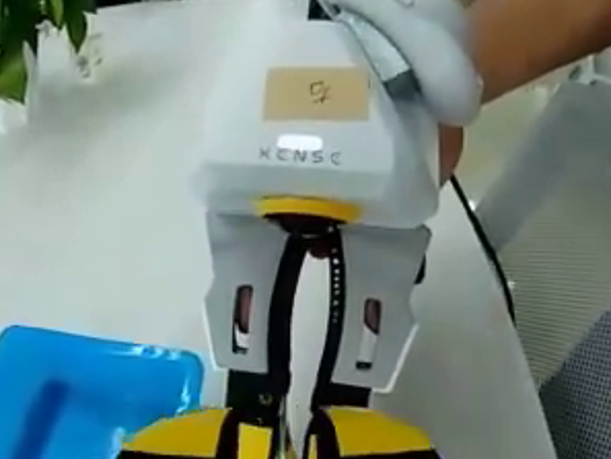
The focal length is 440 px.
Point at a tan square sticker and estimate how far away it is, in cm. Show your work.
Location: (299, 93)
Opposite edges: (266, 93), (367, 93)
Size in the image = 367 - 266 = 101 px
Physical size ≈ 2.4 cm
Distance = focal length × physical size / size in the image = 440 × 2.4 / 101 = 10.5 cm
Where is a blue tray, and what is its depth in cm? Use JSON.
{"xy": [56, 398], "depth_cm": 22.7}
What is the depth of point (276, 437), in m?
0.16
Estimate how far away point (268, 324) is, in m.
0.16
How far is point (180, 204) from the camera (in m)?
0.40
